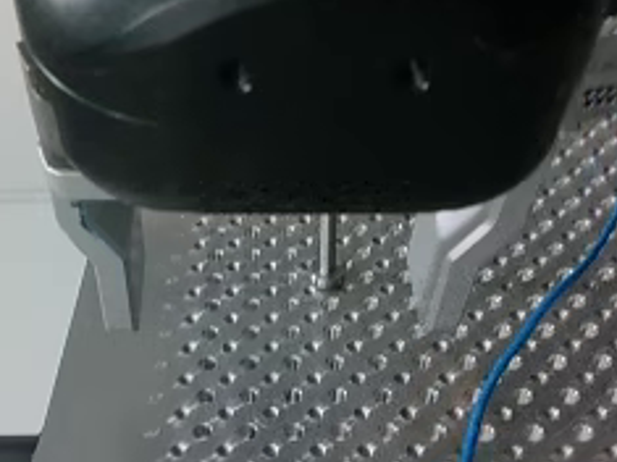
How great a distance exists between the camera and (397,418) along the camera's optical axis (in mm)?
353

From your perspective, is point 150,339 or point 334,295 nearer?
point 150,339

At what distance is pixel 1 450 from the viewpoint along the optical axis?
0.365 metres

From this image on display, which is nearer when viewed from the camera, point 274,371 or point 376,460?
point 376,460

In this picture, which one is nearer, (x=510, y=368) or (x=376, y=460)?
(x=376, y=460)

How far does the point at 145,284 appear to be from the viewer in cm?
41.8

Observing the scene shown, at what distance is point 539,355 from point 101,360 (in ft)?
0.676

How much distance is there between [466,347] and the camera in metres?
0.387

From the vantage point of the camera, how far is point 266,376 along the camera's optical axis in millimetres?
371

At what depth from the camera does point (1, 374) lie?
126.2 centimetres

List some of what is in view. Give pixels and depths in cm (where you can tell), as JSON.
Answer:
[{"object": "blue cable", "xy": [536, 321]}, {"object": "thin post", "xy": [326, 250], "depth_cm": 40.9}]

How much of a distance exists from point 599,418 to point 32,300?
1208 mm

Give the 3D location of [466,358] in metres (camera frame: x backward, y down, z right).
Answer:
(-0.384, 0.060, 0.073)

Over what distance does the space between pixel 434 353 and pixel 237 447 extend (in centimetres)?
10.6

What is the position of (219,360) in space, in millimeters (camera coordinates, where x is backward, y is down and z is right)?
(-377, 62, -42)

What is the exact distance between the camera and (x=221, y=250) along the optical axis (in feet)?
1.448

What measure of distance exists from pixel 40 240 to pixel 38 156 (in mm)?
171

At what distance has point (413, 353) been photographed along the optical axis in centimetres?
38.4
